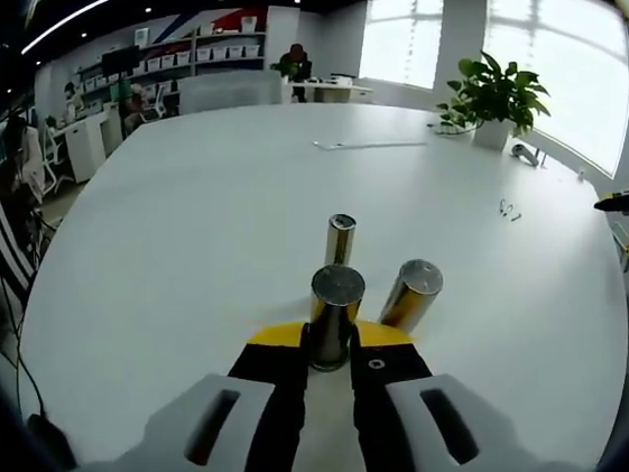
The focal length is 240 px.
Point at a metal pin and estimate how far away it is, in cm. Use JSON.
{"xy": [338, 284], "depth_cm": 8.7}
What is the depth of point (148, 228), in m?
0.191
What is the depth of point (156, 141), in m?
0.430
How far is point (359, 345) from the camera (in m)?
0.083
